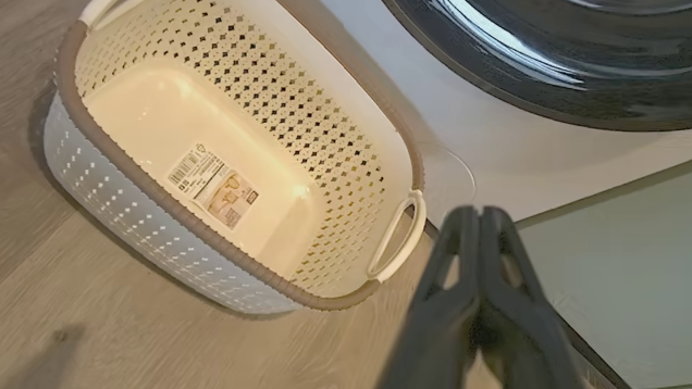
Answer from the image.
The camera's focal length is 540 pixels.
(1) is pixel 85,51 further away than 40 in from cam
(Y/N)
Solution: N
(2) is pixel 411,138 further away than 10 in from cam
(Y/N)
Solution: Y
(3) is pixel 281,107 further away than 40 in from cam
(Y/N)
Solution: N
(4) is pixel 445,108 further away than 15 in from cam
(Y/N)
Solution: Y
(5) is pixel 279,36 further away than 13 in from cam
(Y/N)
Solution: Y
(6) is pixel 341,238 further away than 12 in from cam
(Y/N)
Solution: Y
